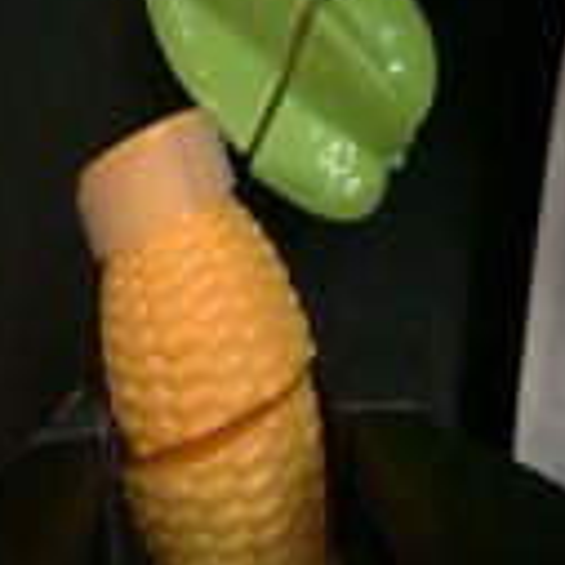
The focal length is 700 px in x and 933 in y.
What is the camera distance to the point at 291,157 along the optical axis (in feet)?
0.526

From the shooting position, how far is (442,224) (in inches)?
7.79

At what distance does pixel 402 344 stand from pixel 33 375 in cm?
9.9

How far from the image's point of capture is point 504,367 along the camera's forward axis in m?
0.194

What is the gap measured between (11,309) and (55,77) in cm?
5.1

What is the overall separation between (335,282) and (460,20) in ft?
0.220

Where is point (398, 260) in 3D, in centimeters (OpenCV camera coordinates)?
(3.1, -0.4, 19.5)

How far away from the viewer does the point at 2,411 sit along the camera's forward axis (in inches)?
6.94

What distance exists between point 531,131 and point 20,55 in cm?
14.3

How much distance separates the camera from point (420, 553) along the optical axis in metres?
0.091

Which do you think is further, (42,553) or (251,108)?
(251,108)

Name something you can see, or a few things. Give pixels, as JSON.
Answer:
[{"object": "small yellow ridged toy corn", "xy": [211, 420]}]

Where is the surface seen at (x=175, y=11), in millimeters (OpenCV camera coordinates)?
(-25, -48, 163)

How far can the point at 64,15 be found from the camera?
194 millimetres

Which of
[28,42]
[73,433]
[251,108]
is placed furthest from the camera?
[28,42]

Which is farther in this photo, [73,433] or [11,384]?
[11,384]

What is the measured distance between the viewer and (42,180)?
187 millimetres

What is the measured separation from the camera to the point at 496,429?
0.626 feet
